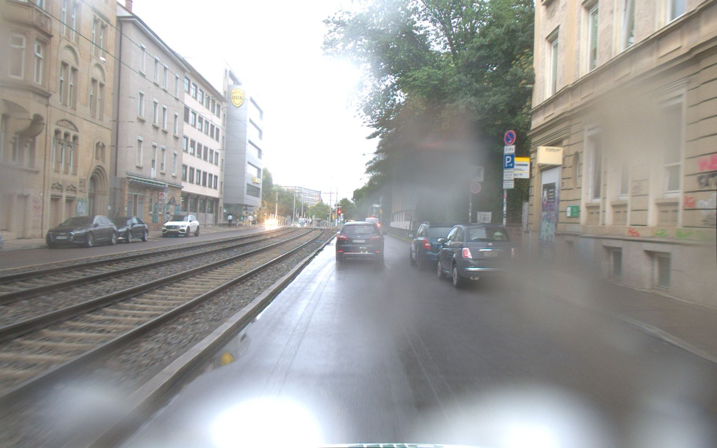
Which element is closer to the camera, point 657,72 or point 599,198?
point 657,72

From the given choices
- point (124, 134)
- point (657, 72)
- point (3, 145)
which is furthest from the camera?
point (124, 134)

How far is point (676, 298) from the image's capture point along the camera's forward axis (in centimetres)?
1118

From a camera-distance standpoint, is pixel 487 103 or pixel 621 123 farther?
pixel 487 103

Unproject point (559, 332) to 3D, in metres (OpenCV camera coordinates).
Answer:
(2.71, 1.48, 8.36)

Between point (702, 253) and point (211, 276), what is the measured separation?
11.5 m

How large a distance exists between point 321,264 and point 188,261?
4.44 metres

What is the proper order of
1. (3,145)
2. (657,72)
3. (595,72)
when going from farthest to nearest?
(3,145) > (595,72) > (657,72)

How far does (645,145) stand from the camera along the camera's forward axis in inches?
528

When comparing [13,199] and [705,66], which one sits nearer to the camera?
[705,66]

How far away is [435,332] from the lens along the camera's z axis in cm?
841

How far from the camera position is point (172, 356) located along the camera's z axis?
6586 millimetres

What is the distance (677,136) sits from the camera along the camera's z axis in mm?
12504

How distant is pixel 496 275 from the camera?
579 inches

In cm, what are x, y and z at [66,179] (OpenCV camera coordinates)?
(-1689, -220, 3419)

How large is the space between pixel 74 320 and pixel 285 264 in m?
10.4

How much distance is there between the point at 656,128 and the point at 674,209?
1803 mm

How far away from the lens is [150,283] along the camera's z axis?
44.6ft

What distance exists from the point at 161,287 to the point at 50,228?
2330cm

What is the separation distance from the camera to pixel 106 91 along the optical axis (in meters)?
39.1

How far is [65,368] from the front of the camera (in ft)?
18.8

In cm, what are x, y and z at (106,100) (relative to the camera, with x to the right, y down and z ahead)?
(-1672, -743, 3918)

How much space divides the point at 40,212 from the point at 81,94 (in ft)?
25.8
